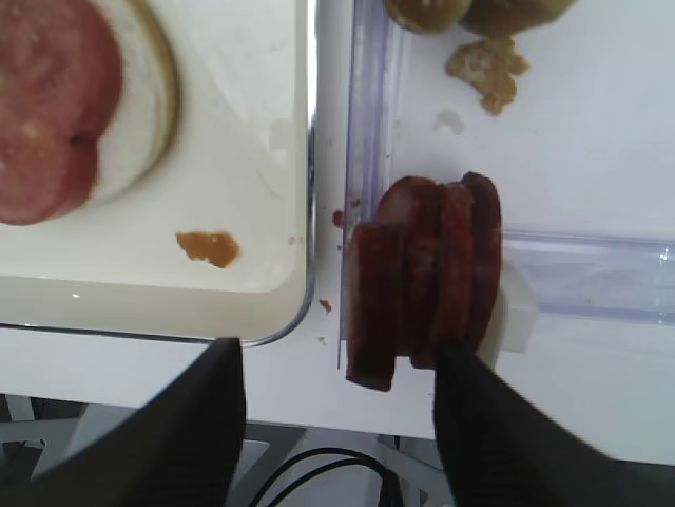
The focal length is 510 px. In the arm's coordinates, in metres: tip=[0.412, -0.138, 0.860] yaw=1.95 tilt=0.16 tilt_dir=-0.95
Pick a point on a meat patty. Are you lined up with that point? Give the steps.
Meat patty: pixel (375, 250)
Where the gripper would land: (349, 336)
Offset right in the image ≈ 0.006 m
Offset up in the image ≈ 0.020 m
Image right, in the arm's axes = (cos(yaw), sin(yaw)) = (cos(1.95), sin(1.95)) = (-0.370, 0.929)
Image up, in the arm's axes = (-sin(yaw), cos(yaw)) = (-0.929, -0.370)
Move = offset right · image right + offset up · image up = 0.006 · (-0.370, 0.929) + 0.020 · (-0.929, -0.370) = (-0.021, -0.002) m
Target = tip + move = (0.412, -0.138) + (-0.021, -0.002) = (0.391, -0.140) m
Length of the move = √((-0.021)² + (-0.002)²) = 0.021 m
Lined up (within 0.02 m)? 0.021 ≥ 0.02, so no
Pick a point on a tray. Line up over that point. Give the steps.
Tray: pixel (103, 268)
Where the gripper would land: (349, 336)
Offset right in the image ≈ -0.115 m
Offset up in the image ≈ -0.025 m, ignoring height (the point only appears above the landing spot because of the viewpoint)
Image right, in the arm's axes = (cos(yaw), sin(yaw)) = (cos(1.95), sin(1.95)) = (-0.370, 0.929)
Image up, in the arm's axes = (-sin(yaw), cos(yaw)) = (-0.929, -0.370)
Move = offset right · image right + offset up · image up = -0.115 · (-0.370, 0.929) + (-0.025) · (-0.929, -0.370) = (0.066, -0.098) m
Target = tip + move = (0.412, -0.138) + (0.066, -0.098) = (0.478, -0.236) m
Length of the move = √(0.066² + (-0.098)²) = 0.118 m
Already lined up (within 0.02 m)? 0.118 ≥ 0.02, so no
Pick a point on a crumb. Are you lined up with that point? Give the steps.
Crumb: pixel (486, 63)
Where the gripper would land: (349, 336)
Offset right in the image ≈ 0.036 m
Offset up in the image ≈ 0.061 m
Image right, in the arm's axes = (cos(yaw), sin(yaw)) = (cos(1.95), sin(1.95)) = (-0.370, 0.929)
Image up, in the arm's axes = (-sin(yaw), cos(yaw)) = (-0.929, -0.370)
Move = offset right · image right + offset up · image up = 0.036 · (-0.370, 0.929) + 0.061 · (-0.929, -0.370) = (-0.070, 0.011) m
Target = tip + move = (0.412, -0.138) + (-0.070, 0.011) = (0.342, -0.127) m
Length of the move = √((-0.070)² + 0.011²) = 0.071 m
Lined up (within 0.02 m)? 0.071 ≥ 0.02, so no
